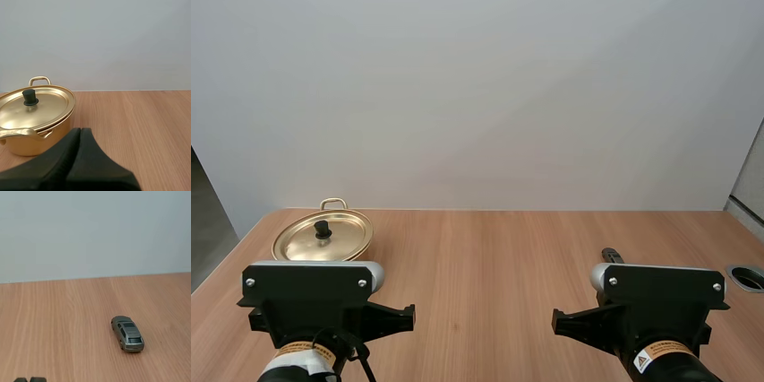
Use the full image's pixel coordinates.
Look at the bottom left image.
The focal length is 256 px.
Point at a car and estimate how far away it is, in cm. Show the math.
Location: (129, 333)
Edge pixels: (117, 338), (138, 329)
Size in the image = √((138 − 117)² + (338 − 329)²) = 23 px
Real size ≈ 2.8 cm
Distance = focal length × real size / size in the image = 256 × 2.8 / 23 = 31.2 cm
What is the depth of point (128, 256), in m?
0.470
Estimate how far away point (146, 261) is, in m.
0.476
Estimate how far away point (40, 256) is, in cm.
46.3
